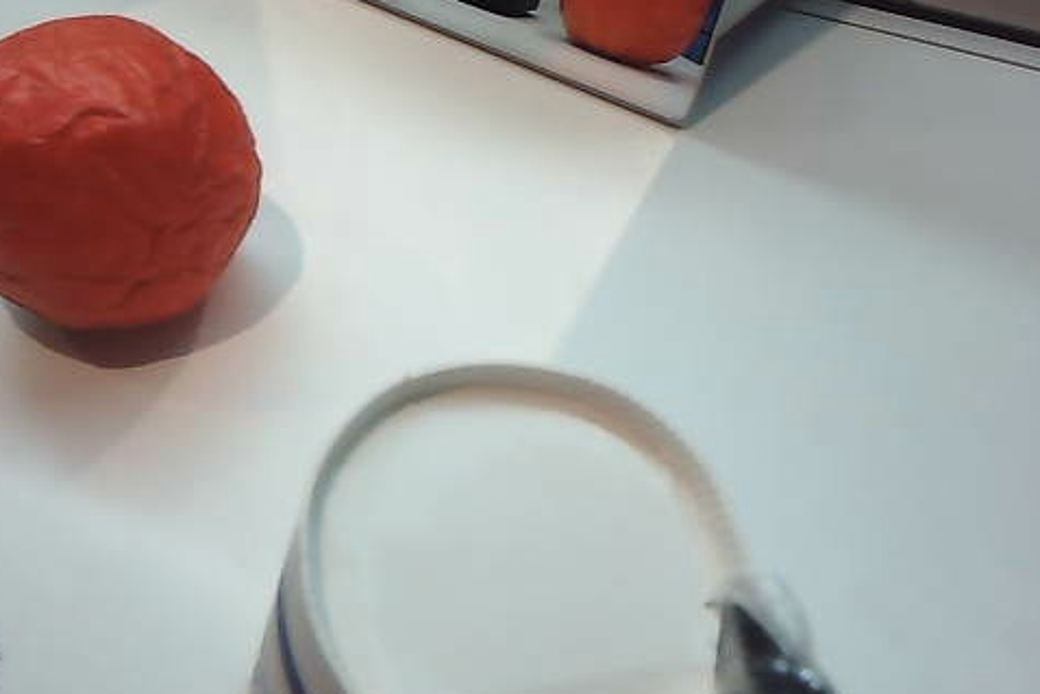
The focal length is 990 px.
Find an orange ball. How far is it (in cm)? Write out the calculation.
Location: (94, 170)
Endpoints: (11, 301), (169, 38)
Apparent span = sqrt((169 - 11)^2 + (301 - 38)^2) = 307 px
Actual span ≈ 7.0 cm
Distance = focal length * actual span / apparent span = 990 * 7.0 / 307 = 22.6 cm
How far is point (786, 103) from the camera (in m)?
0.337
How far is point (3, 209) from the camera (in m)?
0.210
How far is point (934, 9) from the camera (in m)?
0.388
